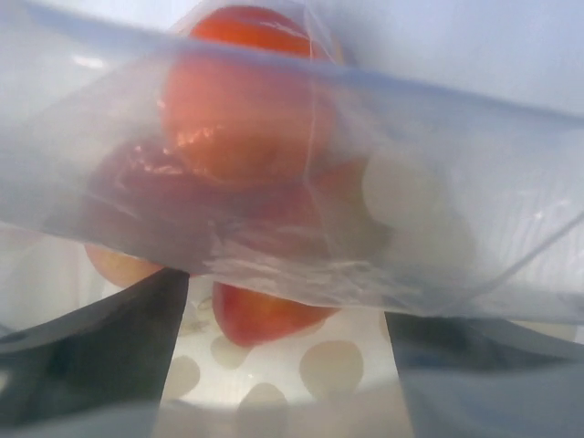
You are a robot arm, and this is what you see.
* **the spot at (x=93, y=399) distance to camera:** 8 centimeters
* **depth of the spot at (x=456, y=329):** 8 centimeters
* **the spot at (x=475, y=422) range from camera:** 8 centimeters
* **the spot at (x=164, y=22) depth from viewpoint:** 21 centimeters
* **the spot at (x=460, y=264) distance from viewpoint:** 18 centimeters
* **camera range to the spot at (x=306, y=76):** 18 centimeters
